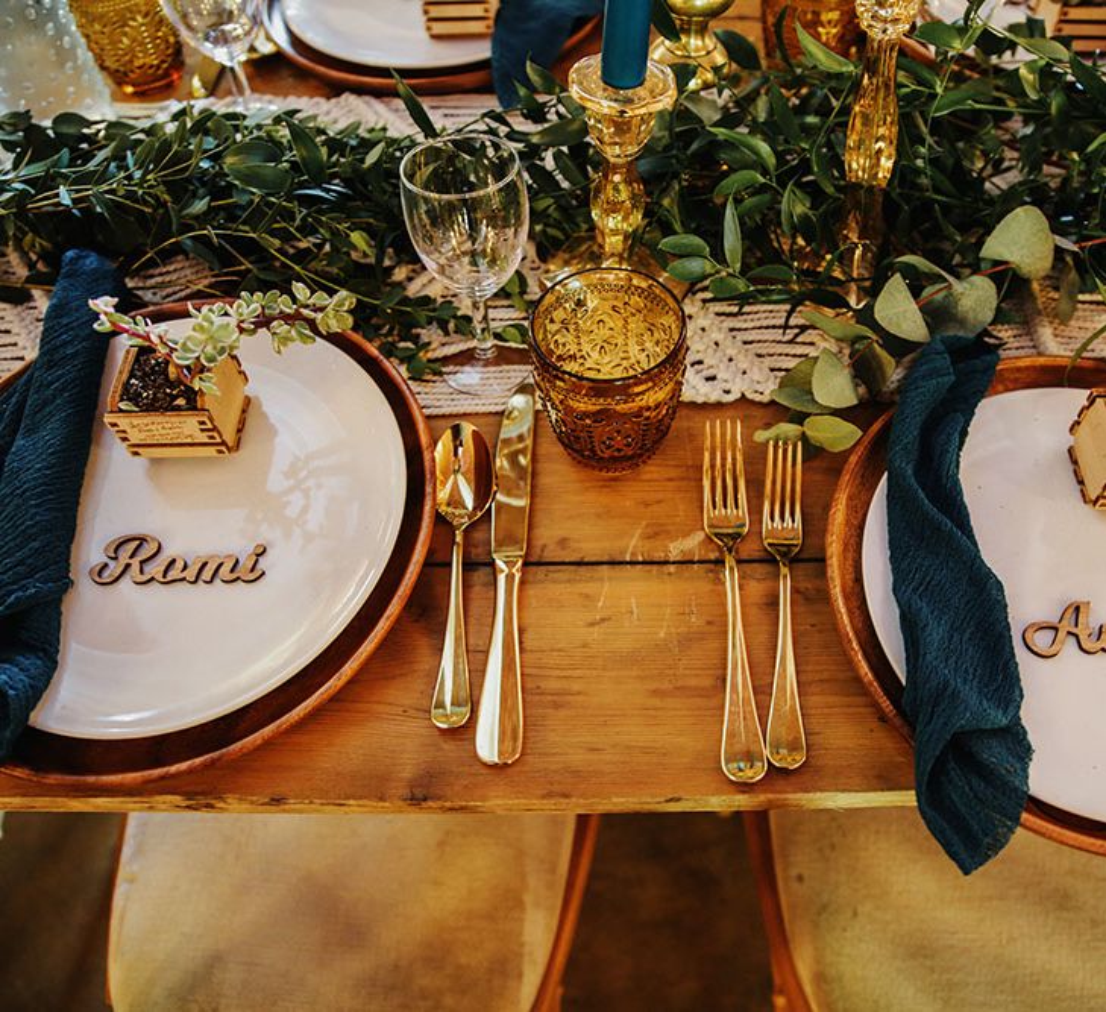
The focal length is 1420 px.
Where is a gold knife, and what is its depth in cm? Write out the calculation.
Pixel: (507, 583)
Edge pixels: (495, 765), (522, 383)
Size in the image = √((522 - 495)² + (765 - 383)²) = 383 px
Actual size ≈ 21.8 cm
Depth = focal length × actual size / size in the image = 1420 × 21.8 / 383 = 80.8 cm
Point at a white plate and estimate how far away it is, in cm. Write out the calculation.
Pixel: (231, 507)
Edge pixels: (70, 735), (373, 383)
Size in the image = √((373 - 70)² + (735 - 383)²) = 464 px
Actual size ≈ 26.1 cm
Depth = focal length × actual size / size in the image = 1420 × 26.1 / 464 = 79.9 cm
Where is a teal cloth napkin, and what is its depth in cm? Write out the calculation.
Pixel: (952, 615)
Edge pixels: (929, 346), (979, 865)
Size in the image = √((979 - 929)² + (865 - 346)²) = 521 px
Actual size ≈ 26.6 cm
Depth = focal length × actual size / size in the image = 1420 × 26.6 / 521 = 72.5 cm
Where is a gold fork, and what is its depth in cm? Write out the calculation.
Pixel: (727, 537)
Edge pixels: (715, 419), (745, 780)
Size in the image = √((745 - 715)² + (780 - 419)²) = 362 px
Actual size ≈ 20.9 cm
Depth = focal length × actual size / size in the image = 1420 × 20.9 / 362 = 82.0 cm
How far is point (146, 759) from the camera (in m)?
0.74
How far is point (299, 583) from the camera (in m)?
0.78
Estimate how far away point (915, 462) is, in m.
0.78
